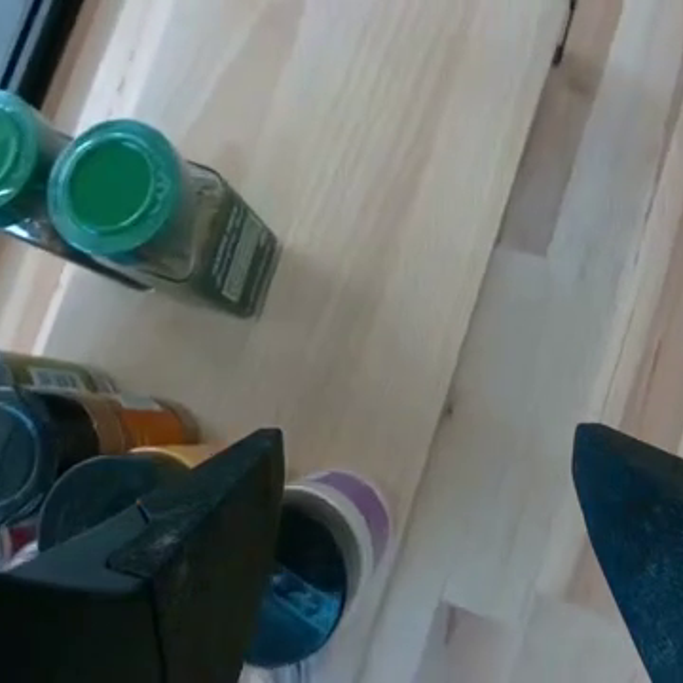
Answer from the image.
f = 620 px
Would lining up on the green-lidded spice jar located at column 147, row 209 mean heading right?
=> No.
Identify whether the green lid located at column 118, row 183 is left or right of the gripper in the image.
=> Left!
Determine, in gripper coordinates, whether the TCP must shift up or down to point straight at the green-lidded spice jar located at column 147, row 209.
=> The gripper should go up.
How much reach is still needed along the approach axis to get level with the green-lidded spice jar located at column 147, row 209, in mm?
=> 94 mm or so.
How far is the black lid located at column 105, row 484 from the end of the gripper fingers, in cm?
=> 10.6 cm.
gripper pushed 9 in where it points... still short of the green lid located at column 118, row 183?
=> No.
